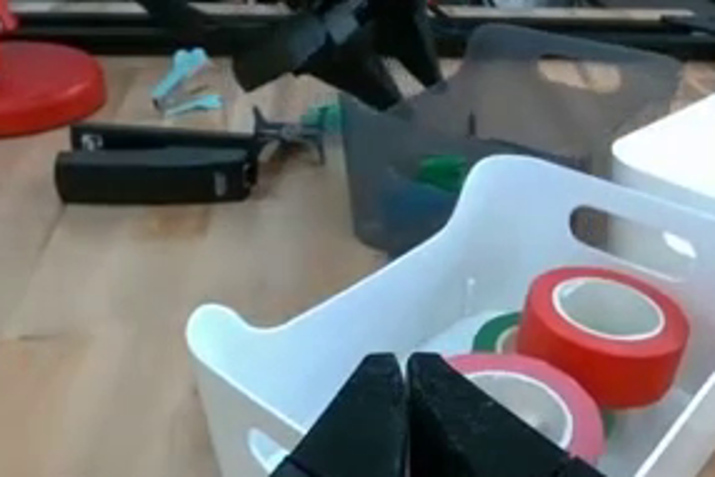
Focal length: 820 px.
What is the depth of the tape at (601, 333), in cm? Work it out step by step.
Physical size ≈ 5.9 cm
Edges: (525, 295), (677, 371)
Size in pixels = √((677 − 525)² + (371 − 295)²) = 170 px
Depth = focal length × physical size ÷ size in pixels = 820 × 5.9 ÷ 170 = 28.5 cm
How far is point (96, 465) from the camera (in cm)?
31.0
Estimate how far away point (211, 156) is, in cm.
48.4
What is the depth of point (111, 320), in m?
0.39
